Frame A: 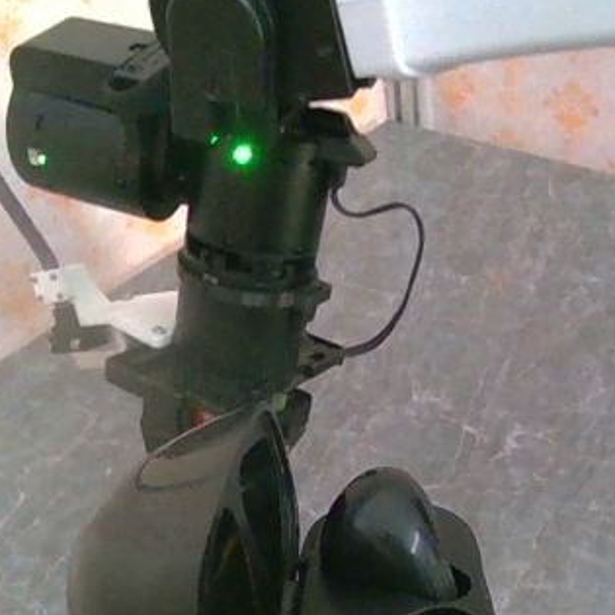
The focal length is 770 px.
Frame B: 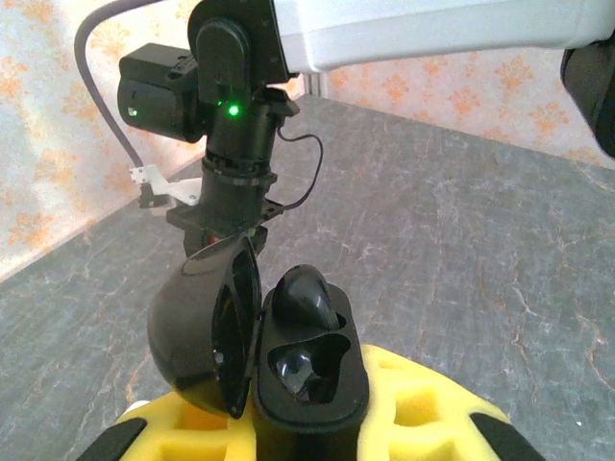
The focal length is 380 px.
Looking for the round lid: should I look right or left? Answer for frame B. Left
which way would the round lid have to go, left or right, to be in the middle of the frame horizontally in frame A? Right
